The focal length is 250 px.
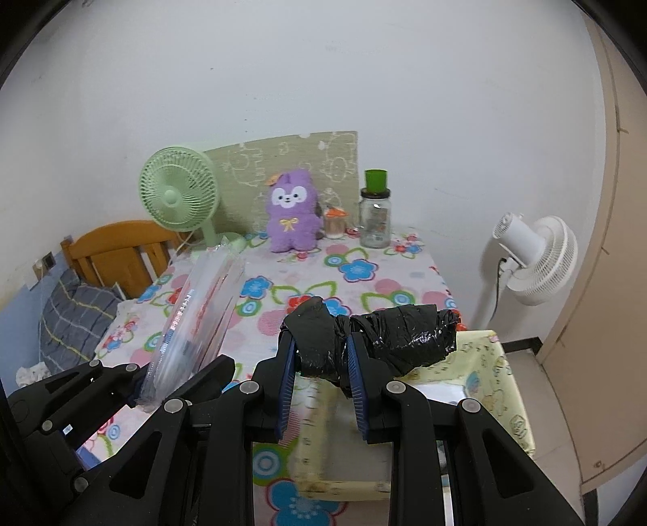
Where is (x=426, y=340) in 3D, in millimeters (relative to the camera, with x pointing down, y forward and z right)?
(32, 118, 54)

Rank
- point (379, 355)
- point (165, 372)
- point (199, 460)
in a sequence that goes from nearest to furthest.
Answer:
point (199, 460) → point (165, 372) → point (379, 355)

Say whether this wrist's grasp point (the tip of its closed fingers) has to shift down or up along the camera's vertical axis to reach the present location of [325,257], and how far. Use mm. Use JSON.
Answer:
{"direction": "up", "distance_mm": 85}

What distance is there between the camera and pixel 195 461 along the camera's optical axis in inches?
2.30

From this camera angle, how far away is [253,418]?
0.068m

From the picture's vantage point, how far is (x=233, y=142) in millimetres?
601

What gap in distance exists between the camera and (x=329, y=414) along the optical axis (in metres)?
0.228

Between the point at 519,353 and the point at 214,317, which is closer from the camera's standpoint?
the point at 214,317

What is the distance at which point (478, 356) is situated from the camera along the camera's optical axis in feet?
0.769

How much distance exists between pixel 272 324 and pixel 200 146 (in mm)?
578

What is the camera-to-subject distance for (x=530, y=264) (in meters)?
0.520

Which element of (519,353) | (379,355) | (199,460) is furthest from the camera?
(519,353)

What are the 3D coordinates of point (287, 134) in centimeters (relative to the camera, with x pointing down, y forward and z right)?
(-38.3, 58.8, -9.1)

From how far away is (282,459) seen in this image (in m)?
0.221

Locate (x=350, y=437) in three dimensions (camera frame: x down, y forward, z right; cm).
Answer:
(17.6, 23.3, 3.2)

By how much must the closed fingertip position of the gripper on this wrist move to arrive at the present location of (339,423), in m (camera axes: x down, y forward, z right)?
(0.129, 0.119, 0.019)

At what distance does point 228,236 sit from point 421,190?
22.73 inches

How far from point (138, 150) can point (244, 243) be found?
20.89 inches

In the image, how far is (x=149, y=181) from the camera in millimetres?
441

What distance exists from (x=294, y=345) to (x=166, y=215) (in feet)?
1.788

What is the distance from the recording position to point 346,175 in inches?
25.29

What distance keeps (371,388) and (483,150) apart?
0.766m

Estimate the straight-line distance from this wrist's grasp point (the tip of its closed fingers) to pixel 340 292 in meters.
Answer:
0.338

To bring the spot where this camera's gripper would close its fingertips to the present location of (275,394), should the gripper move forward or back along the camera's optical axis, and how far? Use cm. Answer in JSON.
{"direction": "back", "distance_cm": 5.3}

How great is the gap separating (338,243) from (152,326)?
1.587 feet

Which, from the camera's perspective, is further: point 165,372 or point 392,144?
point 392,144
